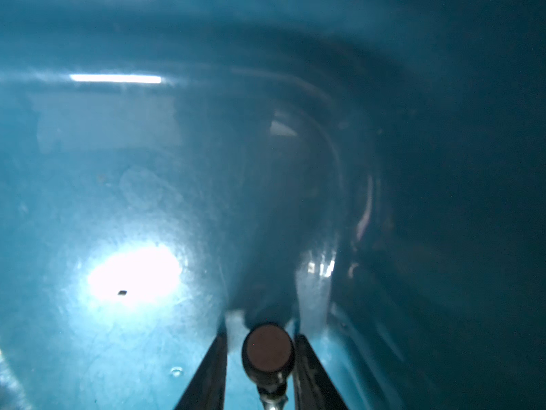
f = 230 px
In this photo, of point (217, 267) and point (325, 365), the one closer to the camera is point (217, 267).
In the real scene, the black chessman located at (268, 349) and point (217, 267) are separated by 3.3 centimetres, point to point.
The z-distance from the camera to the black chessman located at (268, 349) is 8.0 centimetres.
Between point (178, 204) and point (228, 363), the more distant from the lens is point (228, 363).
